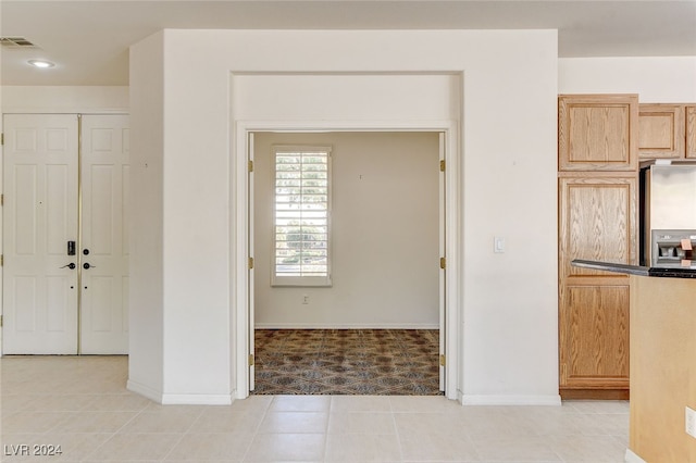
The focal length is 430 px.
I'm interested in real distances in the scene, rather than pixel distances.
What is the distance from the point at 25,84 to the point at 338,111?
347 cm

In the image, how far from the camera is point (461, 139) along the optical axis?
3334mm

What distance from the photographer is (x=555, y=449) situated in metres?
2.60

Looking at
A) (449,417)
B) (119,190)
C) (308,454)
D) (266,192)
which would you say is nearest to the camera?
(308,454)

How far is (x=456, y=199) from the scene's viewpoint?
3379 millimetres

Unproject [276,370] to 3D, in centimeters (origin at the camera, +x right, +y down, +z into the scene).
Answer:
(-67, 131, 409)

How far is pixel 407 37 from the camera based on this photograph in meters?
3.27

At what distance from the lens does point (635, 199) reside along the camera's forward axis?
327 cm

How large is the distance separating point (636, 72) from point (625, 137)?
95cm

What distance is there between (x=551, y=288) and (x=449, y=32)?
2076 mm

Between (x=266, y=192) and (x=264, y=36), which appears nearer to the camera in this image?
(x=264, y=36)

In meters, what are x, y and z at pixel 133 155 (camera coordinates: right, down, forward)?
(-1.72, -0.61, 3.48)

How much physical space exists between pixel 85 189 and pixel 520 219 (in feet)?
13.9

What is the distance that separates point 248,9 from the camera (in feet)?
9.63

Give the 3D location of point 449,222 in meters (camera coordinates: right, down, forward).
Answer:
(0.79, -0.07, 3.38)

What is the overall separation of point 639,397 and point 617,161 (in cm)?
175

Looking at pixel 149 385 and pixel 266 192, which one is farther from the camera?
pixel 266 192

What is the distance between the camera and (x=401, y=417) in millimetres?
3037

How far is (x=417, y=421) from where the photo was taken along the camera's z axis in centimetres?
299

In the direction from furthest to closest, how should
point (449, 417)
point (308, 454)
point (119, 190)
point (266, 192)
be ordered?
point (266, 192) > point (119, 190) > point (449, 417) > point (308, 454)

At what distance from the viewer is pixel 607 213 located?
327cm

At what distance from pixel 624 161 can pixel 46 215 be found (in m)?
5.41

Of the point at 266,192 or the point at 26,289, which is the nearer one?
the point at 26,289
